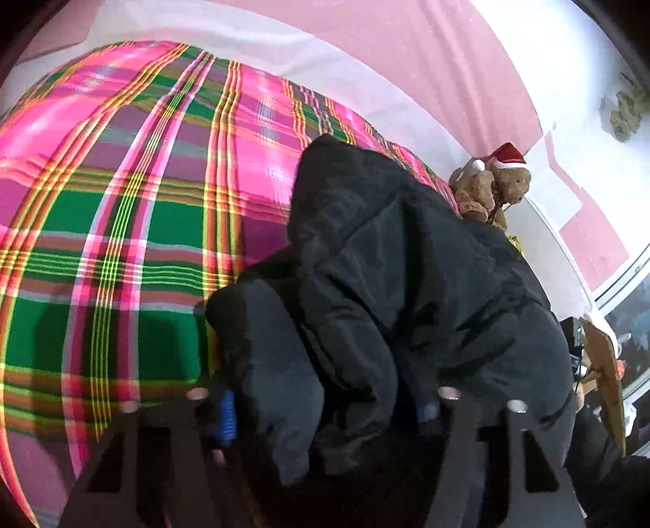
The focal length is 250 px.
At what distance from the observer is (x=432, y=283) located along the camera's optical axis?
105mm

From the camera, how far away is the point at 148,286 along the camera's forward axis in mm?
103

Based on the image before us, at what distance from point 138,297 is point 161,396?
0.049m

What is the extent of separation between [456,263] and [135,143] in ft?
0.805

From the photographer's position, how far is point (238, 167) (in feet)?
0.677

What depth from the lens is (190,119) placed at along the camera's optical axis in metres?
0.203

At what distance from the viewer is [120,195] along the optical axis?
0.379 feet

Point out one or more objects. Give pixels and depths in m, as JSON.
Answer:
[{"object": "plaid bed", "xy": [122, 203], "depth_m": 0.114}, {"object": "plaid bedspread", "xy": [122, 227], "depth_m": 0.108}, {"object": "black puffer jacket", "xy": [406, 260], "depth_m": 0.111}]

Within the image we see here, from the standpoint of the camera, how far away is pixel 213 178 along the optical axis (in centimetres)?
17.8

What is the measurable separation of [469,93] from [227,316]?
39.14 inches

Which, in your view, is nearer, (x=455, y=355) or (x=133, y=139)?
(x=455, y=355)

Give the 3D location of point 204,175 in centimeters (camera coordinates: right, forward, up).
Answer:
(-9.4, 17.3, 8.3)

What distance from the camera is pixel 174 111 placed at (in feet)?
0.626

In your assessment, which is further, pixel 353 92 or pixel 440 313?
pixel 353 92

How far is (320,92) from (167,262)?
26.44 inches

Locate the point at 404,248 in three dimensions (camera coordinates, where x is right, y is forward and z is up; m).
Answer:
(0.039, 0.112, 0.014)

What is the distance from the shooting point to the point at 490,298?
0.111 meters

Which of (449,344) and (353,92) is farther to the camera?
(353,92)
